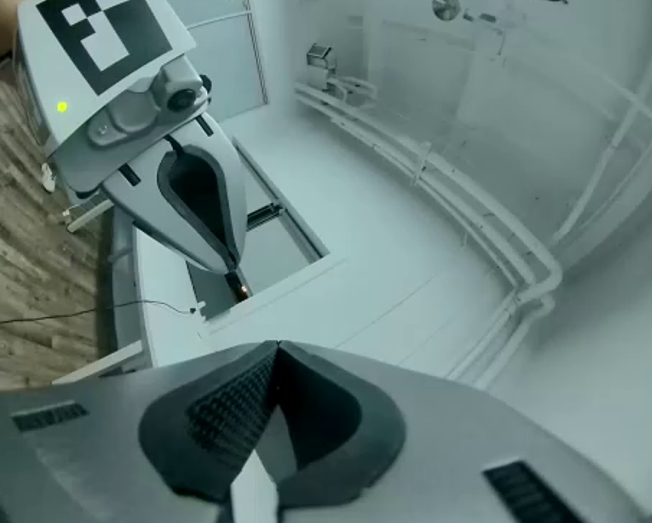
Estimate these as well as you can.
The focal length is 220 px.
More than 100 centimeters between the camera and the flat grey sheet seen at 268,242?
yes
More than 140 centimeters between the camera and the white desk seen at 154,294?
no
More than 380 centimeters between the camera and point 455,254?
no
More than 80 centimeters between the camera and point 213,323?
yes
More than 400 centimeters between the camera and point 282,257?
no
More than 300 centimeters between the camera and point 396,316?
no
